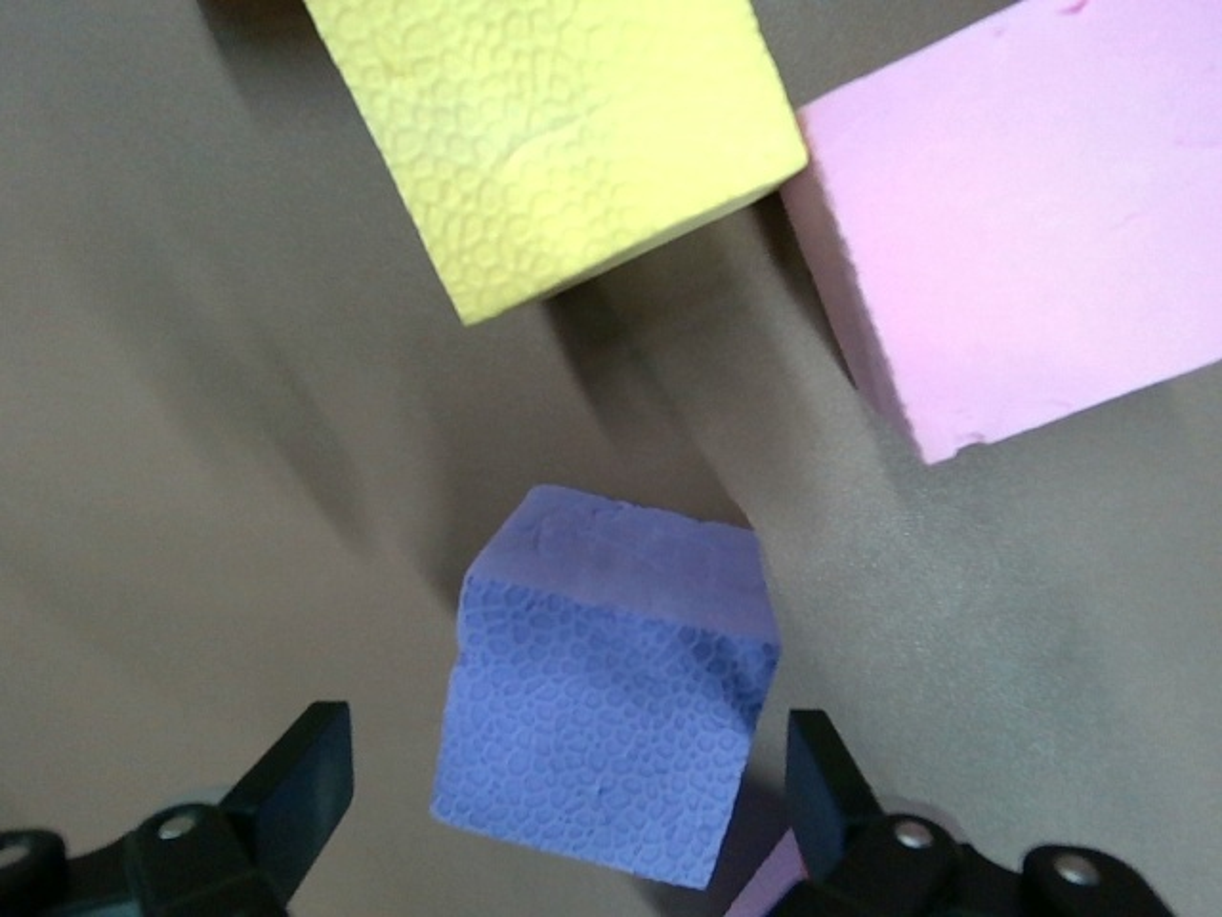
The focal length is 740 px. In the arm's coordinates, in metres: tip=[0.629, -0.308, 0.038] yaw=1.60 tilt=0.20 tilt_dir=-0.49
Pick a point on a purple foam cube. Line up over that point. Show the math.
Purple foam cube: at (608, 717)
Spot straight below the gripper: (570, 746)
Offset right in the image ~ 0.011 m
Offset up in the image ~ 0.021 m
Image right, in the arm's axes = (cos(yaw), sin(yaw)) = (cos(1.60), sin(1.60)) = (-0.029, 1.000)
Image up, in the arm's axes = (-sin(yaw), cos(yaw)) = (-1.000, -0.029)
Move = offset right * image right + offset up * image up = 0.011 * (-0.029, 1.000) + 0.021 * (-1.000, -0.029) = (-0.021, 0.010) m
Target = tip + move = (0.629, -0.308) + (-0.021, 0.010) = (0.608, -0.298) m
Length of the move = sqrt((-0.021)**2 + 0.010**2) = 0.023 m
Lined up already (within 0.02 m)? 0.023 >= 0.02, so no
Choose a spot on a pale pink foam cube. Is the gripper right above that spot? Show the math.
Pale pink foam cube: at (1022, 230)
Spot straight below the gripper: (570, 746)
Offset right in the image ~ 0.075 m
Offset up in the image ~ 0.107 m
Image right, in the arm's axes = (cos(yaw), sin(yaw)) = (cos(1.60), sin(1.60)) = (-0.029, 1.000)
Image up, in the arm's axes = (-sin(yaw), cos(yaw)) = (-1.000, -0.029)
Move = offset right * image right + offset up * image up = 0.075 * (-0.029, 1.000) + 0.107 * (-1.000, -0.029) = (-0.109, 0.072) m
Target = tip + move = (0.629, -0.308) + (-0.109, 0.072) = (0.520, -0.236) m
Length of the move = sqrt((-0.109)**2 + 0.072**2) = 0.131 m
Lined up (within 0.02 m)? 0.131 >= 0.02, so no
